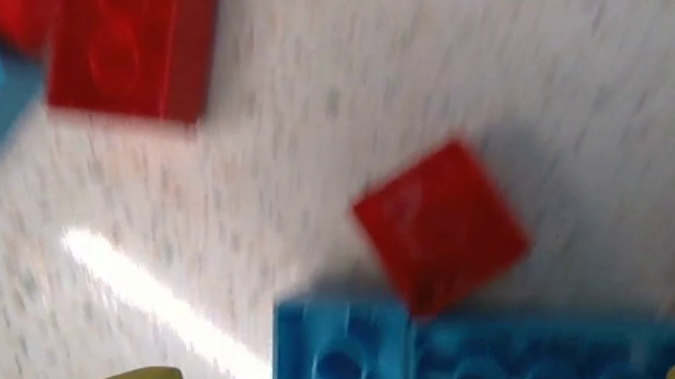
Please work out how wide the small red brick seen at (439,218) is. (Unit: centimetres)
3.2 centimetres
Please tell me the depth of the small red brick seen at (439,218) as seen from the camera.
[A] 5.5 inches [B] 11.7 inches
A
